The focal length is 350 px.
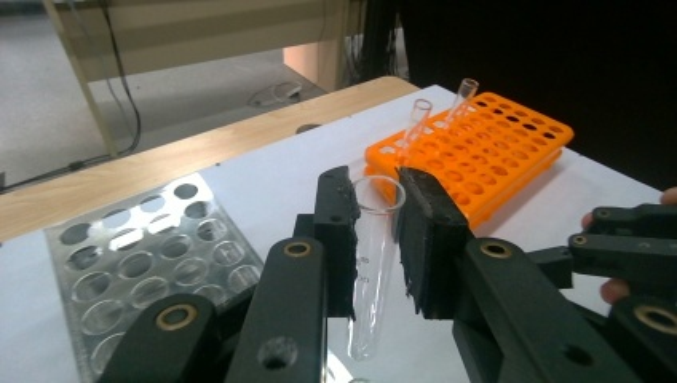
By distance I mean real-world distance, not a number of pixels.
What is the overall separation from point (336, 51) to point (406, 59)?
44.5 centimetres

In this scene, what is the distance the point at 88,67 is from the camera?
4.036 ft

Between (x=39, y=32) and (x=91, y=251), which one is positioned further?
(x=39, y=32)

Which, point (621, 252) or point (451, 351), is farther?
point (451, 351)

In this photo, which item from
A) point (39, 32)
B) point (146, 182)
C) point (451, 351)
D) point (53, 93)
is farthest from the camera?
point (39, 32)

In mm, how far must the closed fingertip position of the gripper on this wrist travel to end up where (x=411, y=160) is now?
244

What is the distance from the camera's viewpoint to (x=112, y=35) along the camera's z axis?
1205 mm

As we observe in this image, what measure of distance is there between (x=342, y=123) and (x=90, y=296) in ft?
1.180

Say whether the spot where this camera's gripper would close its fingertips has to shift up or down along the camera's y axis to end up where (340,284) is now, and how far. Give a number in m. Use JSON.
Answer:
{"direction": "down", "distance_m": 0.021}

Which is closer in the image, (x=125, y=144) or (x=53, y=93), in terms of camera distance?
(x=125, y=144)

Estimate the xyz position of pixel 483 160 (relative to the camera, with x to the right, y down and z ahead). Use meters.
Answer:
(0.149, -0.032, 0.355)

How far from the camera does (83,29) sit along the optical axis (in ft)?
3.792

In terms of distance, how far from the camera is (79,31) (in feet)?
3.788

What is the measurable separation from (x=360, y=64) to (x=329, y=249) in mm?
1596

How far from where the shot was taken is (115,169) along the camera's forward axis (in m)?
0.409

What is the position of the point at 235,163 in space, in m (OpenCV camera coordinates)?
(-0.118, -0.033, 0.399)

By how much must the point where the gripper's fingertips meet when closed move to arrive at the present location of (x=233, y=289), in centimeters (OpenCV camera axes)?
(-6.9, 5.3, 8.4)

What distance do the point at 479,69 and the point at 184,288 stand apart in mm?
1252

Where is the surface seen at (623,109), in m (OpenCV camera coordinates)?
(0.728, -0.211, 0.876)

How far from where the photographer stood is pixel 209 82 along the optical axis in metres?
2.098

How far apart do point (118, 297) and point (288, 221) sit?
0.556 ft

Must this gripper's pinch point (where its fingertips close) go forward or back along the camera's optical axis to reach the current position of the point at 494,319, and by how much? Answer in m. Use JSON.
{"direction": "back", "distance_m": 0.052}

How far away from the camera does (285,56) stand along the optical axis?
2332mm

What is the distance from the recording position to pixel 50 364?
22.8 centimetres

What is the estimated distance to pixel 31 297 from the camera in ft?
0.860

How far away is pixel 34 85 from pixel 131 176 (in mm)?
2183

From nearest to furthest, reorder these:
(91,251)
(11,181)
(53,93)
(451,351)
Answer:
(91,251), (451,351), (11,181), (53,93)
